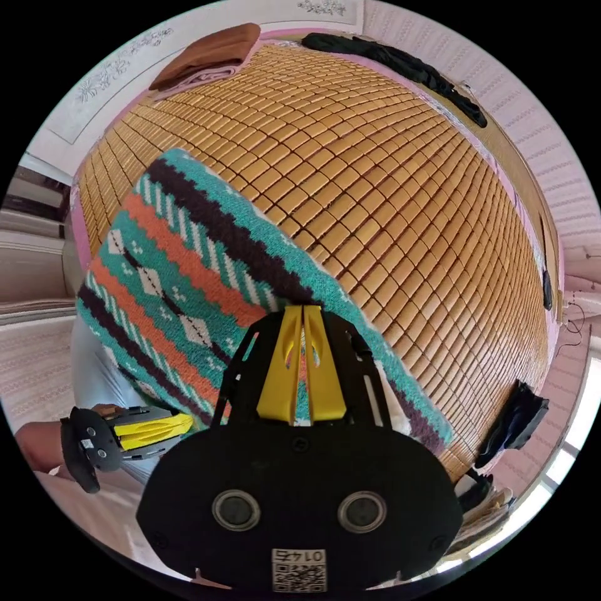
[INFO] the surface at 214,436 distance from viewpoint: 1.7 inches
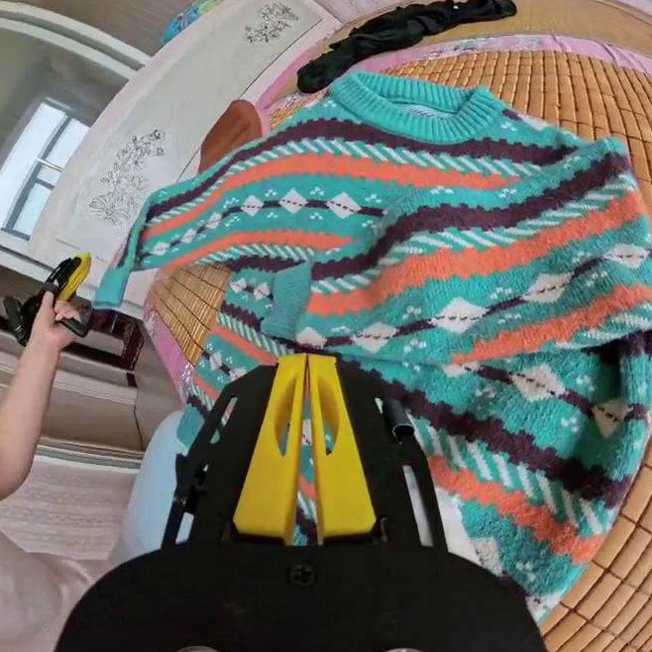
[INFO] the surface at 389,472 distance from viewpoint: 2.7 inches
